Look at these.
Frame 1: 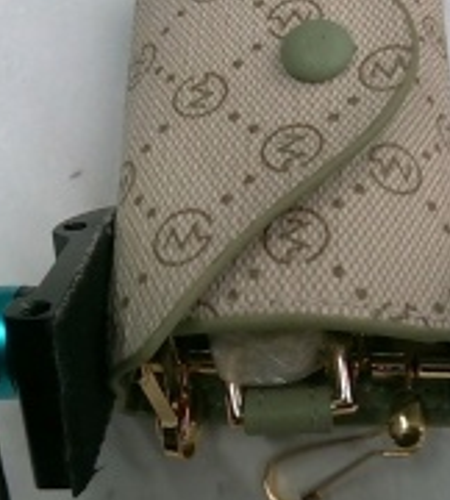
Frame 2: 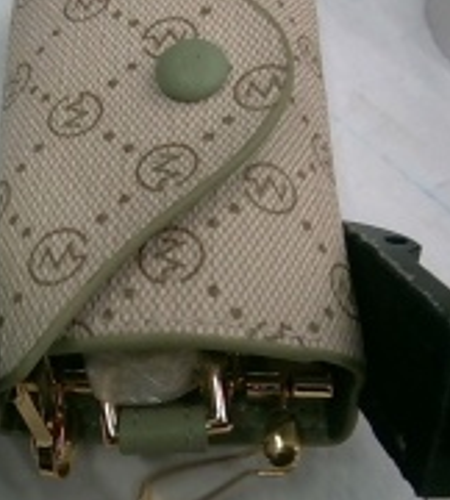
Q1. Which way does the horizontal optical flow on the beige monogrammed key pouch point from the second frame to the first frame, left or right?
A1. right

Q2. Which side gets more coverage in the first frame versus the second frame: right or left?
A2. left

